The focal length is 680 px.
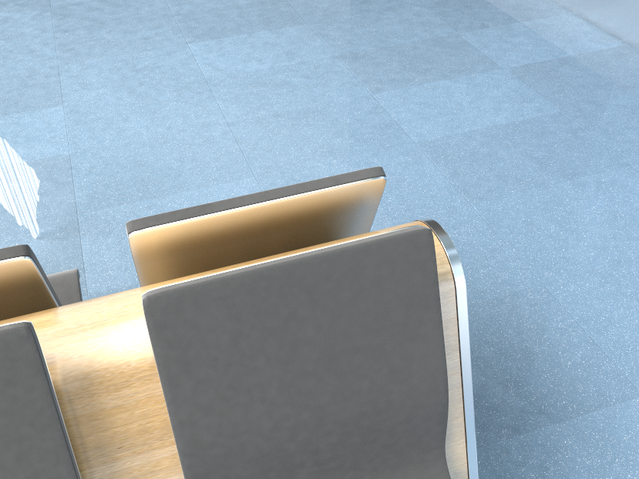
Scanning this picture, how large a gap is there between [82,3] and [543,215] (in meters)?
3.42

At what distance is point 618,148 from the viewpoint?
2.99 metres

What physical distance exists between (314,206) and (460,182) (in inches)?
64.4

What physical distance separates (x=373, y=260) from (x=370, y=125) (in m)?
2.13

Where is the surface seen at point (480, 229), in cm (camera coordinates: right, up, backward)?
(60, 4, -258)

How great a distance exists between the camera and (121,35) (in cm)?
408

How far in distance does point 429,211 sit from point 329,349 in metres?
1.60

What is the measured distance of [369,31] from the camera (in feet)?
13.2

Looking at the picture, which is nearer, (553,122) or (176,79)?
(553,122)

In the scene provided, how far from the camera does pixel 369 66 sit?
3665 millimetres

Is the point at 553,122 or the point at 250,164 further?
the point at 553,122

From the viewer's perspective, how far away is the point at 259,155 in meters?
3.00

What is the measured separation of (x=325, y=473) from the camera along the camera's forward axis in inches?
49.2

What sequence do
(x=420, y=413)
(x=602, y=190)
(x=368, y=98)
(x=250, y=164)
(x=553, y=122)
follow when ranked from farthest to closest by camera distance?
(x=368, y=98), (x=553, y=122), (x=250, y=164), (x=602, y=190), (x=420, y=413)

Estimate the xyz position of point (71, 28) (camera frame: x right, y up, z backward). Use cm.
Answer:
(-154, 131, -419)

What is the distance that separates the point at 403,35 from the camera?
397 centimetres

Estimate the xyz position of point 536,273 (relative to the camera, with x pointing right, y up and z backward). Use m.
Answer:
(0.74, -0.12, -2.38)

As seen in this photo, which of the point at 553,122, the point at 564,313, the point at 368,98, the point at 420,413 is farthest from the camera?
the point at 368,98

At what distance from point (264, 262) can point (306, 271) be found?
0.07 meters

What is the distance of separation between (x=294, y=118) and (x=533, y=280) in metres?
1.43

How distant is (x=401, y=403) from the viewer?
123cm

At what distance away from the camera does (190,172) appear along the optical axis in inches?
115

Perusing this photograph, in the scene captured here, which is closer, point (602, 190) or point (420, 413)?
point (420, 413)
